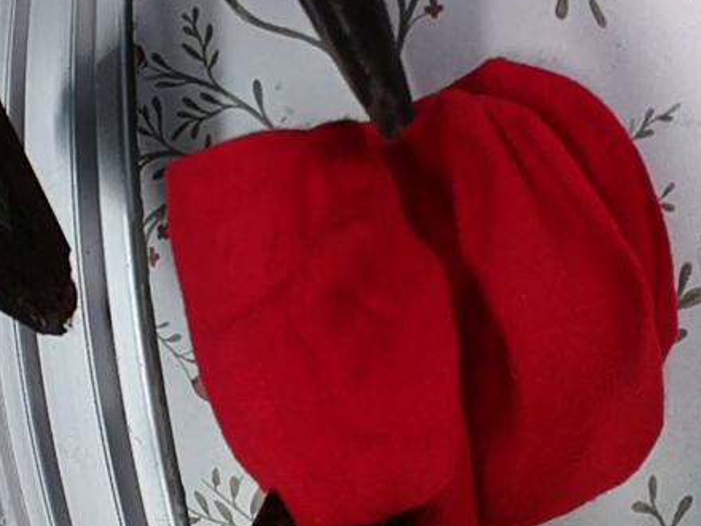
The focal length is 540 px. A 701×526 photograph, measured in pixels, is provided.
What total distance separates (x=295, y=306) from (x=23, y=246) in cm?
5.1

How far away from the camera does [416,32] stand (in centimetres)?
10.8

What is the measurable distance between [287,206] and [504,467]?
61 millimetres

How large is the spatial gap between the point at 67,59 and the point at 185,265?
0.090m

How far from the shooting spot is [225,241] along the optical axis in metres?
0.085

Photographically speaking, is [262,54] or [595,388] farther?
[262,54]

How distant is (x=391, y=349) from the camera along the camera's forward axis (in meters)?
0.078

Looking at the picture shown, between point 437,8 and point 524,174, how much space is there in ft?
0.141

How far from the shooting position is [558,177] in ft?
0.297

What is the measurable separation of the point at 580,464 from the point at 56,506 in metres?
0.139

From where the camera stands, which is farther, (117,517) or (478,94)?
(117,517)

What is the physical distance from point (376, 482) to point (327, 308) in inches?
1.05

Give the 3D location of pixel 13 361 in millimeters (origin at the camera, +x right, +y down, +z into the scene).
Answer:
(-98, 30, 136)

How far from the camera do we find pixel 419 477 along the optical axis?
0.250 ft

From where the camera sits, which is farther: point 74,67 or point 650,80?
point 74,67

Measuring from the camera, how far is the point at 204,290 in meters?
0.087

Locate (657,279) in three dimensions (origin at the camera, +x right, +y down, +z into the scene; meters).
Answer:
(0.058, 0.004, 0.091)

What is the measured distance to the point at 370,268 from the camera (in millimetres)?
81

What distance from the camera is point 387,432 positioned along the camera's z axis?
0.249ft

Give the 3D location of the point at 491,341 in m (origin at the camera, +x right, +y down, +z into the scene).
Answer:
(0.025, 0.014, 0.092)

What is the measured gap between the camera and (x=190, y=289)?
8.9 cm
